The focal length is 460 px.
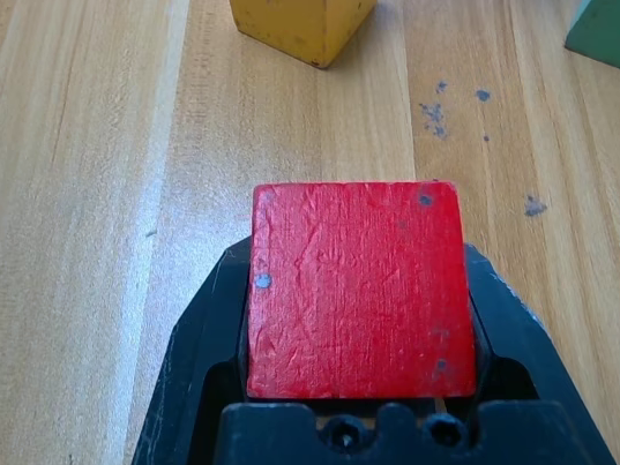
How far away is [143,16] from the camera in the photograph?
17.0 cm

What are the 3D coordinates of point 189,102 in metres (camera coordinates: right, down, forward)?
(-0.041, -0.045, 0.155)

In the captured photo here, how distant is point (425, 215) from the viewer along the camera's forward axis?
0.098 meters

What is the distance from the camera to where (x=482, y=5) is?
17.1cm

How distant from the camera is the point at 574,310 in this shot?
0.421ft

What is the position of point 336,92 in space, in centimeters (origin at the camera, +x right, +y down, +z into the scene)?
(0.9, -4.8, 15.7)

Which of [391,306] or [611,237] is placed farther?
[611,237]

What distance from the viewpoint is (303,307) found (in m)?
0.091

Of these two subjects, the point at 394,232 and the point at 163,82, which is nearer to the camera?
the point at 394,232

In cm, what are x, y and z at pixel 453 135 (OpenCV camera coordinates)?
(4.7, -3.2, 15.0)

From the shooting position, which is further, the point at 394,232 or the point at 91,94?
the point at 91,94

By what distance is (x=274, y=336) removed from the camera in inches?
3.49

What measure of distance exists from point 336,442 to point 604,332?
0.099 metres

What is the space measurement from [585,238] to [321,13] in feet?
0.345

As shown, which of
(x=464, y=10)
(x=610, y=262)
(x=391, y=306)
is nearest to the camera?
(x=391, y=306)

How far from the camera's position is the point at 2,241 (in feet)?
0.449

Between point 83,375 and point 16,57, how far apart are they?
12.1 cm

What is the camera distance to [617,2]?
0.150m

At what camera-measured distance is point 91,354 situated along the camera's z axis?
0.125 meters

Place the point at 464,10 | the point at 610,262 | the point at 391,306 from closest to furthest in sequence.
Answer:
1. the point at 391,306
2. the point at 610,262
3. the point at 464,10

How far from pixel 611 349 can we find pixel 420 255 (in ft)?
0.232

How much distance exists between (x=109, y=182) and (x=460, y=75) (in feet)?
0.407

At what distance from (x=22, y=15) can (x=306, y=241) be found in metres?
0.158
